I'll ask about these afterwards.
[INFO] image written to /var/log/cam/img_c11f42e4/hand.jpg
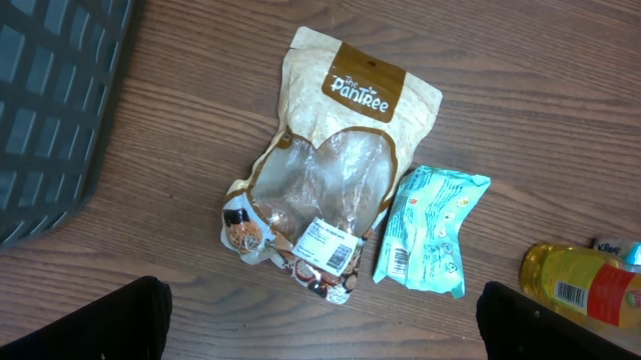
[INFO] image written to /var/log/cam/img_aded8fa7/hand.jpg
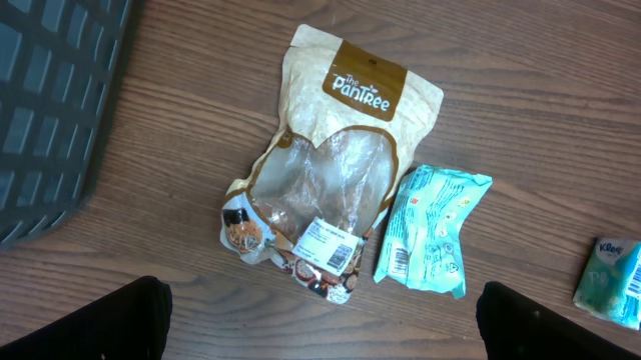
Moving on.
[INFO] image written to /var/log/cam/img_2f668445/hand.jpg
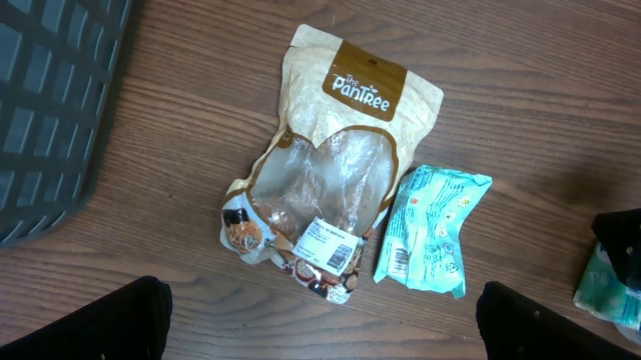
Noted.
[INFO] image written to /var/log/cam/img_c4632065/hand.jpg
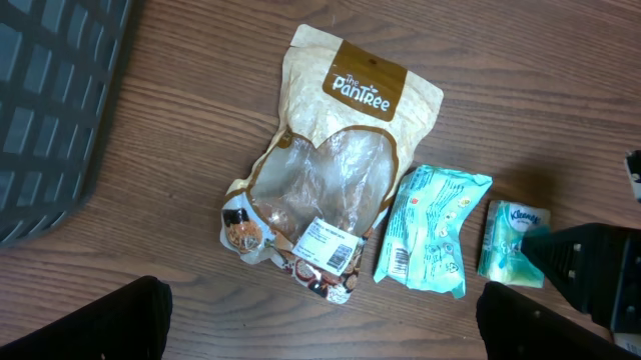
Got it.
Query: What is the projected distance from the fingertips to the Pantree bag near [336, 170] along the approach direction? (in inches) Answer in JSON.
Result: {"answer_in": 7.3}
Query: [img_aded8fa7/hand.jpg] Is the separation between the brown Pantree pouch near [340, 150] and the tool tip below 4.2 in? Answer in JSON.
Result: {"answer": false}
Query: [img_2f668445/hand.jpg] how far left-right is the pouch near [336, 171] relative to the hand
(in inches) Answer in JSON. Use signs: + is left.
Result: {"left_in": -0.5}
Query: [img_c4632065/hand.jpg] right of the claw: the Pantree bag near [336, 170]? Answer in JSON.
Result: {"answer": true}
